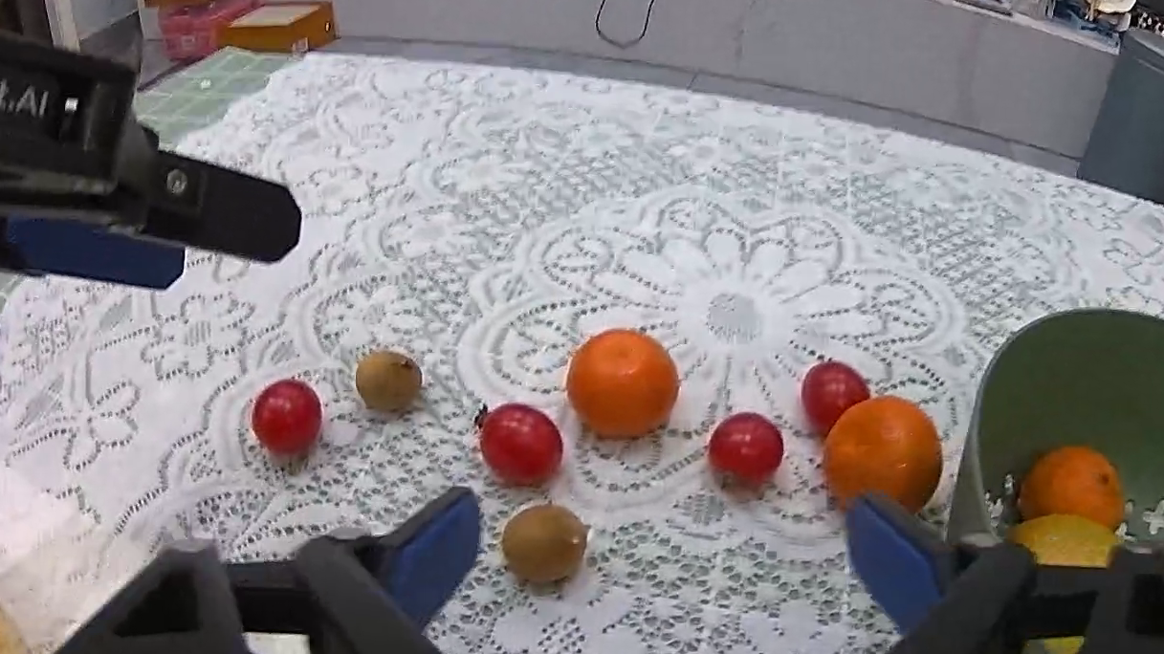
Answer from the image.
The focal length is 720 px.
Judged by actual dimensions rather than image size, the smaller of the orange near <621, 379> and the brown fruit near <541, 538> is the brown fruit.
Vertical direction of the orange near <621, 379> from the brown fruit near <541, 538> in the frame: up
